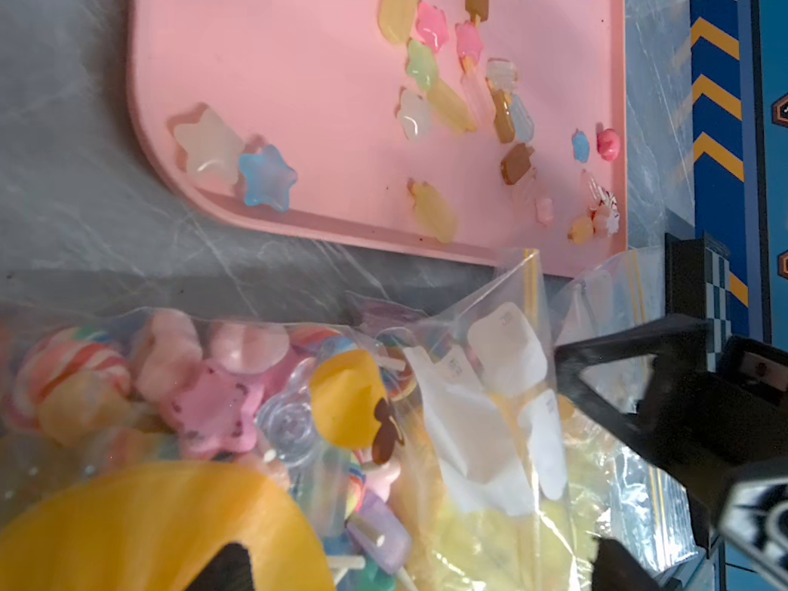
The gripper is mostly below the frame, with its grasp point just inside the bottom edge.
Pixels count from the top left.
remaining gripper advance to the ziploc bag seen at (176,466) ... 1.7 centimeters.
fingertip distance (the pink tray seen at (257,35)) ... 15.8 centimeters.
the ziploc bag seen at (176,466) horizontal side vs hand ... Left.
